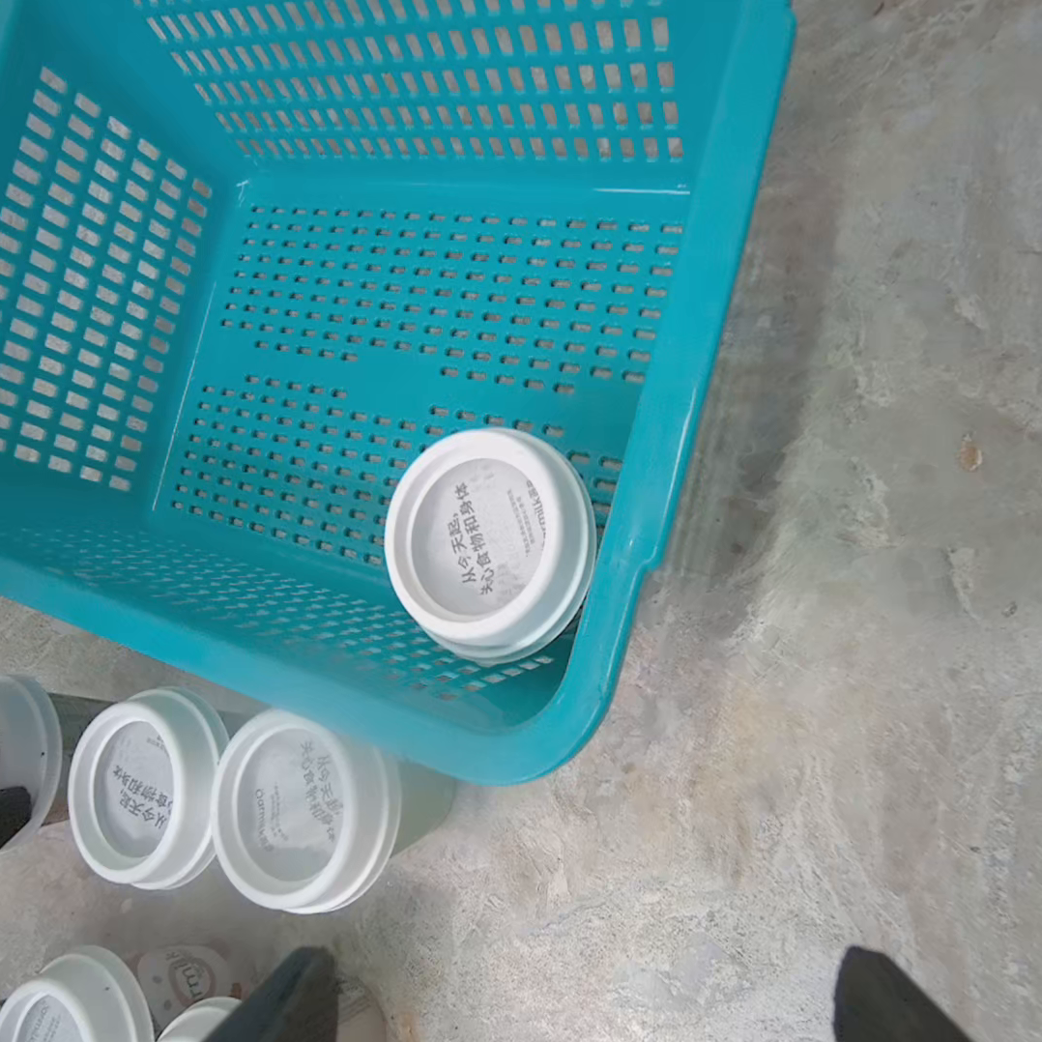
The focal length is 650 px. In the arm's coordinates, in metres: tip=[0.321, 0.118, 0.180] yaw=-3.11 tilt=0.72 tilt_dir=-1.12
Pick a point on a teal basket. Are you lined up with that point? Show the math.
Teal basket: at (313, 231)
Spot straight below the gripper: (733, 826)
Offset right in the picture ~ -0.214 m
Offset up in the picture ~ 0.281 m
Picture right, in the arm's axes = (cos(yaw), sin(yaw)) = (cos(-3.11), sin(-3.11)) = (-1.000, -0.032)
Picture up, in the arm's axes = (-sin(yaw), cos(yaw)) = (0.032, -1.000)
Move = offset right * picture right + offset up * picture up = -0.214 * (-1.000, -0.032) + 0.281 * (0.032, -1.000) = (0.223, -0.274) m
New position = tip + move = (0.321, 0.118) + (0.223, -0.274) = (0.544, -0.156) m
Length of the move = sqrt(0.223**2 + (-0.274)**2) = 0.353 m
Lined up (within 0.02 m)? 0.353 >= 0.02, so no
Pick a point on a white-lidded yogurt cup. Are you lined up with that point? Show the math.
White-lidded yogurt cup: at (493, 541)
Spot straight below the gripper: (733, 826)
Offset right in the picture ~ -0.067 m
Offset up in the picture ~ 0.091 m
Picture right, in the arm's axes = (cos(yaw), sin(yaw)) = (cos(-3.11), sin(-3.11)) = (-1.000, -0.032)
Picture up, in the arm's axes = (-sin(yaw), cos(yaw)) = (0.032, -1.000)
Move = offset right * picture right + offset up * picture up = -0.067 * (-1.000, -0.032) + 0.091 * (0.032, -1.000) = (0.070, -0.089) m
New position = tip + move = (0.321, 0.118) + (0.070, -0.089) = (0.391, 0.029) m
Length of the move = sqrt(0.070**2 + (-0.089)**2) = 0.113 m
Lined up (within 0.02 m)? 0.113 >= 0.02, so no
